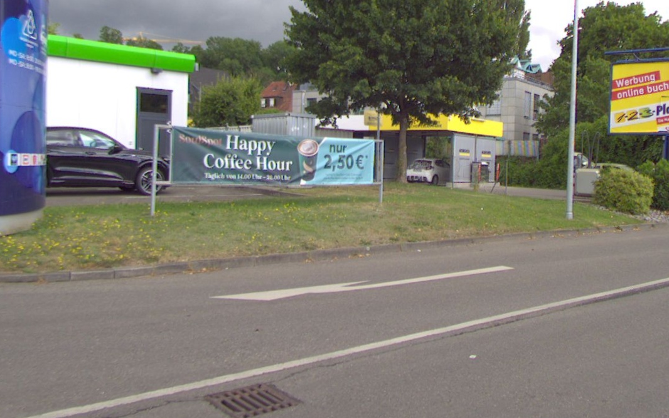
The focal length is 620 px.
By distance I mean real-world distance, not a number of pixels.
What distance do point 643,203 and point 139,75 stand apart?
16651 mm

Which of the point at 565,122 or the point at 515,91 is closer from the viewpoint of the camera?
the point at 565,122

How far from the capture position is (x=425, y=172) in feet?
107

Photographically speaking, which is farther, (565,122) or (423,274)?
(565,122)

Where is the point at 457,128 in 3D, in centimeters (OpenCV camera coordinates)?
(621, -392, 3107)

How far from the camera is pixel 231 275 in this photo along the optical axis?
8334 mm

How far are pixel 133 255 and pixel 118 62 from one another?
13.7 meters

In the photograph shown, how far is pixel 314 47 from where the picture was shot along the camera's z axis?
61.9 ft

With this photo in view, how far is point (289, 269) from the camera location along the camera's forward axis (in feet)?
29.1

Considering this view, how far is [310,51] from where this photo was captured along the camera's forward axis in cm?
1877

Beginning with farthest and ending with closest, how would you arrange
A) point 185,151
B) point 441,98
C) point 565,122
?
point 565,122
point 441,98
point 185,151

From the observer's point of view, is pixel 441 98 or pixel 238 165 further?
pixel 441 98

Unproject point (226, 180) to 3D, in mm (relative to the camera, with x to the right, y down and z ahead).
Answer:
(-2037, -527, 11917)

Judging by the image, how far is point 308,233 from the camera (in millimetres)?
10784

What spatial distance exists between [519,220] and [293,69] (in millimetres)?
9222

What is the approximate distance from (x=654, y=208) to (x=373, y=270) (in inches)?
566

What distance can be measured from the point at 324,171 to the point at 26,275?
6967 millimetres

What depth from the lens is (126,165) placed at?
51.9 ft

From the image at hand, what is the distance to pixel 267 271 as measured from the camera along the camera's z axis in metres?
8.71

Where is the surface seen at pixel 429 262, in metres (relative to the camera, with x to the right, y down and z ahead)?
(1.51, 0.81, 9.83)

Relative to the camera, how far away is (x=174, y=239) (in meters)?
9.51

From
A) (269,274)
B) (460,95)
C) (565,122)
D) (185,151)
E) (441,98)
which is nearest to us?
(269,274)

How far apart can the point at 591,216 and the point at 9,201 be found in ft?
44.5
